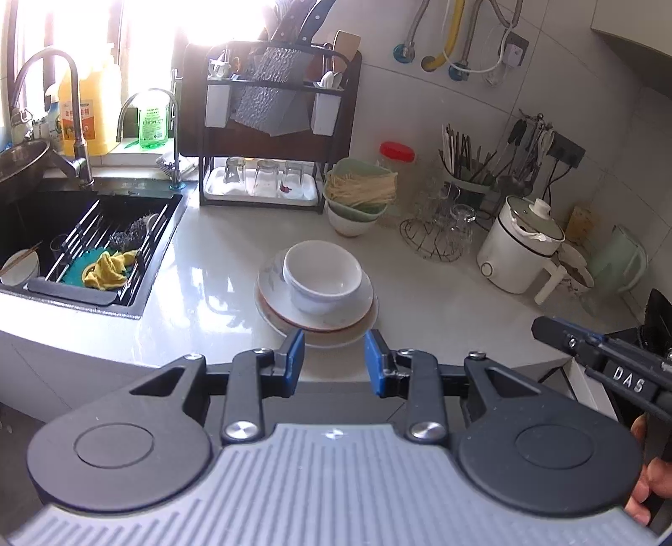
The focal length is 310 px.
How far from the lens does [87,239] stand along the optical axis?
608 mm

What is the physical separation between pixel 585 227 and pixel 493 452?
144.6 centimetres

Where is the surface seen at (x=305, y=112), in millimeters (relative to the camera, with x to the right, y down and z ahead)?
(-64, -319, 612)

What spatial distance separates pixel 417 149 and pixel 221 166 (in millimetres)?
536

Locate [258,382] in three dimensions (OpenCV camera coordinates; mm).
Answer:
(-22, 33, 82)

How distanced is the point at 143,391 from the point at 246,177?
741 mm

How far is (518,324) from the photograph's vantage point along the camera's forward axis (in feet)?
2.019

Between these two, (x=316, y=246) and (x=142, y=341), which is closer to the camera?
(x=142, y=341)

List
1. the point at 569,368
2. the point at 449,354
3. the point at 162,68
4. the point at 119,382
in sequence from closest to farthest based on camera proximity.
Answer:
the point at 119,382 → the point at 449,354 → the point at 569,368 → the point at 162,68

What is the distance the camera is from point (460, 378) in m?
0.093

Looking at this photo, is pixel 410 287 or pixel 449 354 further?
pixel 410 287

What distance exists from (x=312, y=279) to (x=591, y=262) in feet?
3.127

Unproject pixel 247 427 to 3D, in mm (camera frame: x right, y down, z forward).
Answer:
(-19, 36, 61)

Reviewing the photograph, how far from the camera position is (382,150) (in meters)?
0.781

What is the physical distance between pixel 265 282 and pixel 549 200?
1.103 m

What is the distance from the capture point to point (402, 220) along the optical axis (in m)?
0.792

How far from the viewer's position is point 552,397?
0.062m

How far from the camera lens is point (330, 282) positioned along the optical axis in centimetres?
51.3

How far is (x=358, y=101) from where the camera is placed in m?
0.738

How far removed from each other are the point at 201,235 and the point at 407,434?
633mm

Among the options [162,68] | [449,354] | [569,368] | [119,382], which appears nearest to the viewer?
[119,382]

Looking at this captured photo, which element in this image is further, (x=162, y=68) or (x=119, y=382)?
(x=162, y=68)

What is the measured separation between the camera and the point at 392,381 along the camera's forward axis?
10.4 cm
